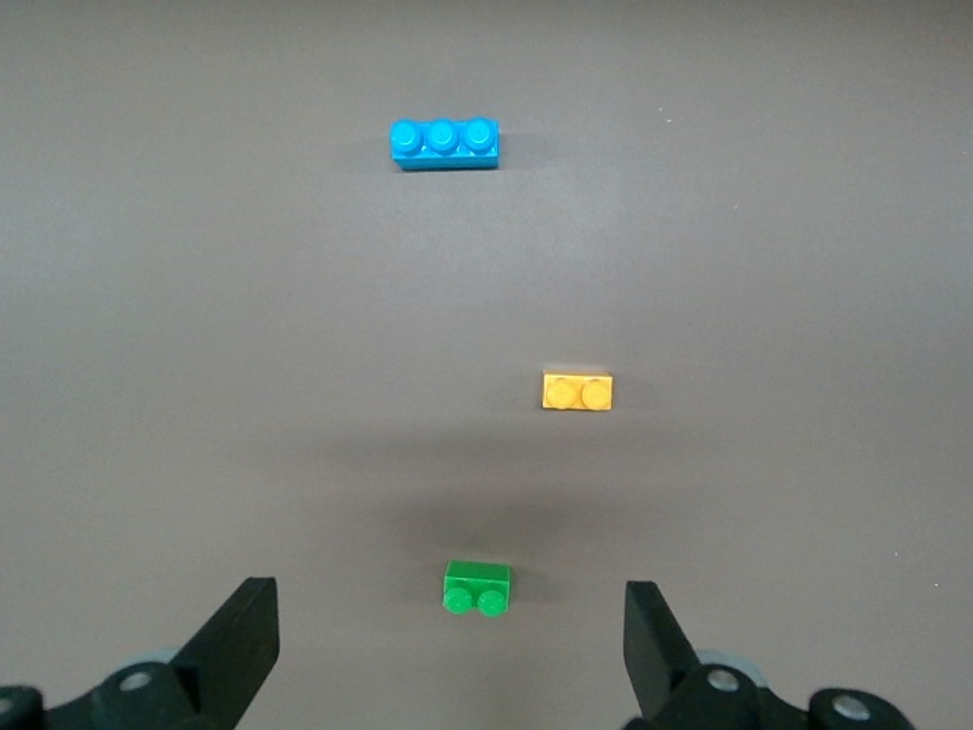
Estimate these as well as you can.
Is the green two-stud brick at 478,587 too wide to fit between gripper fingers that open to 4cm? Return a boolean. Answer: true
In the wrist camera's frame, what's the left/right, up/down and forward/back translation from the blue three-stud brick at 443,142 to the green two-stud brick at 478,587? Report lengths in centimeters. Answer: 3cm right, 41cm down and 5cm forward
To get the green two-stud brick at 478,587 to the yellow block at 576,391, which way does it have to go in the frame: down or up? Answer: up
